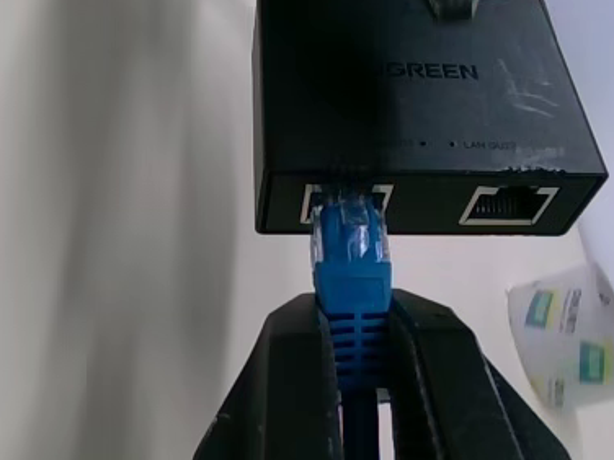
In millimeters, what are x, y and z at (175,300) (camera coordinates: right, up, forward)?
(-38, -21, 186)

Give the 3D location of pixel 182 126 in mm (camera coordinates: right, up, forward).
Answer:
(-43, 36, 223)

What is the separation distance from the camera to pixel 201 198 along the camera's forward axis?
0.217 meters

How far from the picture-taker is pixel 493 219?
119 millimetres

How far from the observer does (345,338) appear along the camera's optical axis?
0.091 meters

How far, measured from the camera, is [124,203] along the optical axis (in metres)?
0.185

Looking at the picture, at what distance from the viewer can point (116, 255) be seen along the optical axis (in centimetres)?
17.5

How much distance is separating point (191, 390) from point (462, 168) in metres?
0.105

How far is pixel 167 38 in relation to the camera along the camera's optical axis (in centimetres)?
23.6

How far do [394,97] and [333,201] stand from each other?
0.024 meters

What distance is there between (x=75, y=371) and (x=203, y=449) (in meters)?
0.091

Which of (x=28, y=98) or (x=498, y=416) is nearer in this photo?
(x=498, y=416)

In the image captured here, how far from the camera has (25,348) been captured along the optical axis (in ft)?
0.458

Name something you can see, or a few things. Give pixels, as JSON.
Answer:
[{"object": "blue Ethernet cable", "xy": [350, 269]}]

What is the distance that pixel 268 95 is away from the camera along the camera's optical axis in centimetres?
11.4

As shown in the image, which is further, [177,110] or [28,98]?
[177,110]

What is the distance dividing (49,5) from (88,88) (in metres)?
0.028

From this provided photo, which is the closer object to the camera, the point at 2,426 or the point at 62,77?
the point at 2,426
